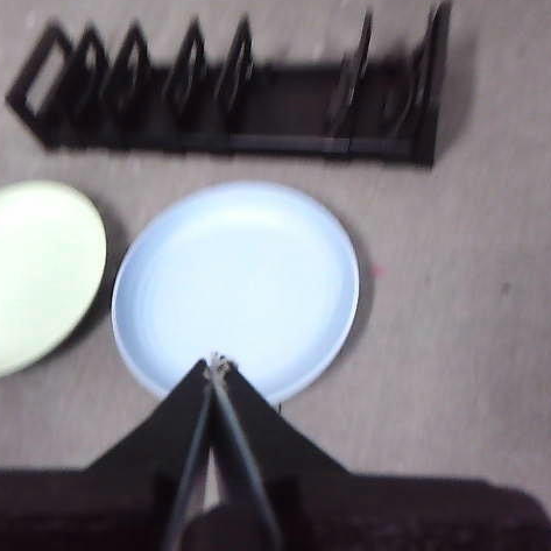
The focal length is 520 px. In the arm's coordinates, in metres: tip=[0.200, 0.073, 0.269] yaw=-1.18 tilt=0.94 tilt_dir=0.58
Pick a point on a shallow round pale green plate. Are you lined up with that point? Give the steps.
Shallow round pale green plate: pixel (6, 282)
Where the gripper would land if lowered straight down: (311, 508)
Error right in the picture ~ -0.272 m
Error up in the picture ~ 0.204 m
Picture right, in the arm's axes = (cos(yaw), sin(yaw)) = (cos(-1.18), sin(-1.18)) = (0.381, -0.925)
Picture up, in the arm's axes = (-sin(yaw), cos(yaw)) = (0.925, 0.381)
Move = error right * picture right + error up * picture up = -0.272 * (0.381, -0.925) + 0.204 * (0.925, 0.381) = (0.085, 0.329) m
New position = tip + move = (0.200, 0.073) + (0.085, 0.329) = (0.285, 0.402) m
Distance to move = sqrt(0.085**2 + 0.329**2) = 0.340 m
Lined up (within 0.02 m)? 0.340 >= 0.02, so no
